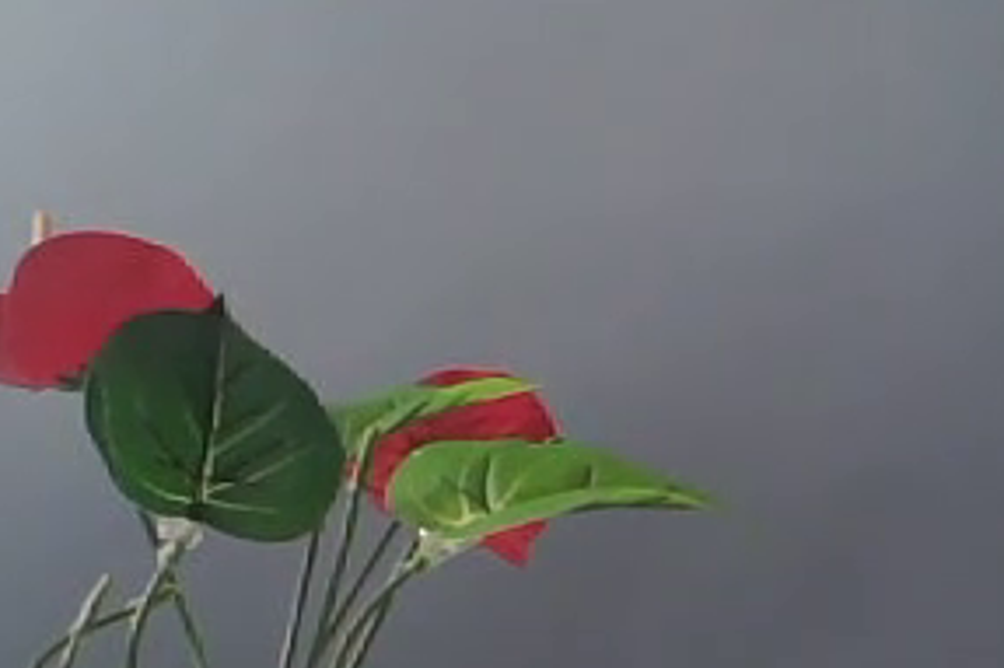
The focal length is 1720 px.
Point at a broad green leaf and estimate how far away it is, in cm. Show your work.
Location: (208, 431)
Opposite edges: (147, 508), (279, 358)
Apparent span = √((279 - 147)² + (508 - 358)²) = 200 px
Real span ≈ 4.8 cm
Depth = focal length × real span / apparent span = 1720 × 4.8 / 200 = 41.3 cm
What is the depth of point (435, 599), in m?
1.04
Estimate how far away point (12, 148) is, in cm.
96.8
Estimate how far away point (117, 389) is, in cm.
40.7
